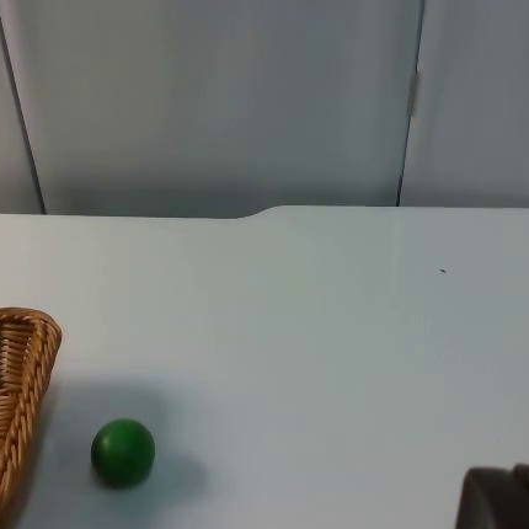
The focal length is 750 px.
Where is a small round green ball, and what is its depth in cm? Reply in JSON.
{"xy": [124, 452], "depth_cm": 50.0}
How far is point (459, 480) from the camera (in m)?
0.510
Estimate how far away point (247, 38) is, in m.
0.729
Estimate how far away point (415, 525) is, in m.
0.482
